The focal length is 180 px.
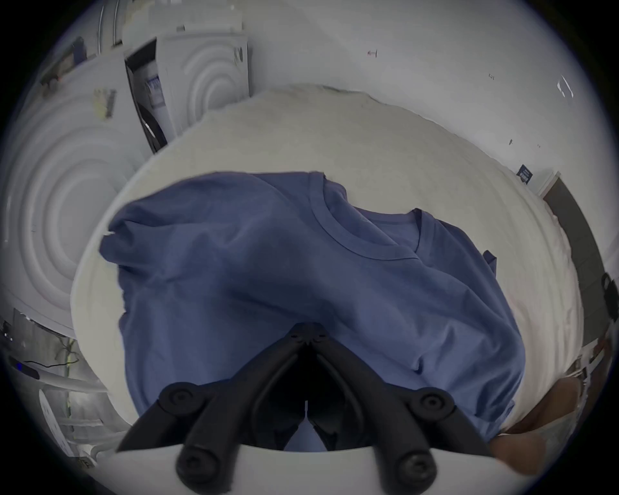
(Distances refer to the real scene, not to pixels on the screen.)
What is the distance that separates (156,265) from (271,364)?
0.554 ft

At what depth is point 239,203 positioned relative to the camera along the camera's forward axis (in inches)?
7.66

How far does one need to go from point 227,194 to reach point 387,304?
210mm

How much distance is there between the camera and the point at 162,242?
6.15 inches

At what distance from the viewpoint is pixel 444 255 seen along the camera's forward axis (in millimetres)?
186

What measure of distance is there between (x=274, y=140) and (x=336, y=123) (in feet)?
0.548

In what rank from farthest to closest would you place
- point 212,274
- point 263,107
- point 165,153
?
1. point 263,107
2. point 165,153
3. point 212,274

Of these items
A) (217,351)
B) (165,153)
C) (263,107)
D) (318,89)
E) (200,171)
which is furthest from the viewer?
(318,89)

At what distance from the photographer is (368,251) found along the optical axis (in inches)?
7.09

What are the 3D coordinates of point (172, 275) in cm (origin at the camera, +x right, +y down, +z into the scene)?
(-13.6, 2.7, 14.7)

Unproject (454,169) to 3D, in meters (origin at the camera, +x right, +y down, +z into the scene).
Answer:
(0.354, -0.193, 0.331)

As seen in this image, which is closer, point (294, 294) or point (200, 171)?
point (294, 294)

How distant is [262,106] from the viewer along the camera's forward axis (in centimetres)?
39.7

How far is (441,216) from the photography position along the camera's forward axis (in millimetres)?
233

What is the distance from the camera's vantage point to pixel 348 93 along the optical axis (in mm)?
587

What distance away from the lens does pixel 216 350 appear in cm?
12.6

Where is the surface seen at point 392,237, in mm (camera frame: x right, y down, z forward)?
(97, -13, 200)

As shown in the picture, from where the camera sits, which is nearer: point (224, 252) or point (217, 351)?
point (217, 351)

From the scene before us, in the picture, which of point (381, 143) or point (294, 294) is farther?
point (381, 143)

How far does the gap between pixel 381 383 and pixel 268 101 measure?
0.643 meters

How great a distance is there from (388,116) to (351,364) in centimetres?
66.6

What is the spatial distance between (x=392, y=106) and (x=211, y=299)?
2.992 feet

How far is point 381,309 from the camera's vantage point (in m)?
0.147
